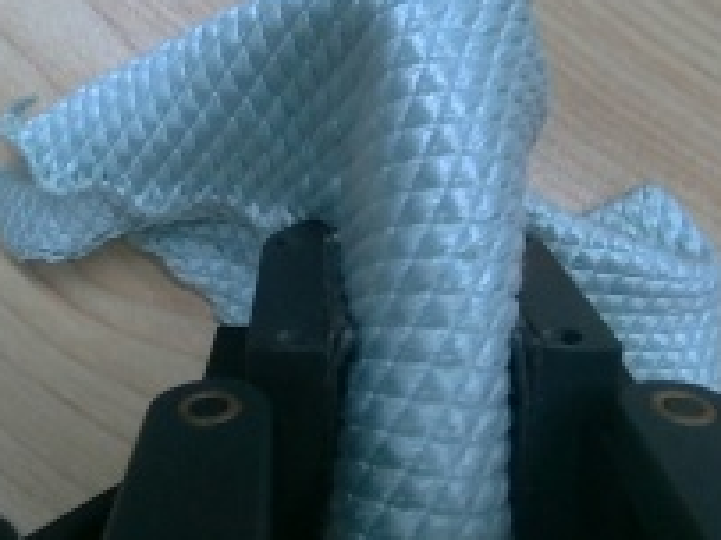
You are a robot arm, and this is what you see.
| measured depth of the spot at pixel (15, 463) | 0.113 metres |
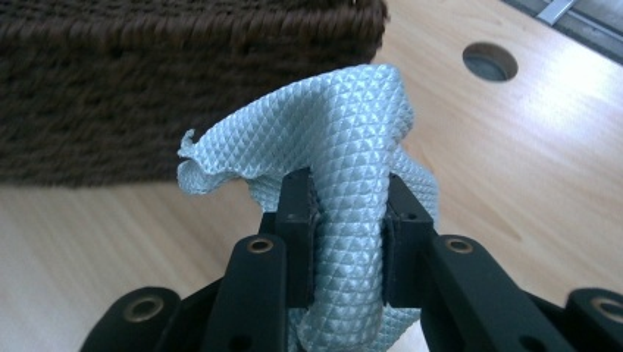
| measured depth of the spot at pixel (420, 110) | 0.260 metres |
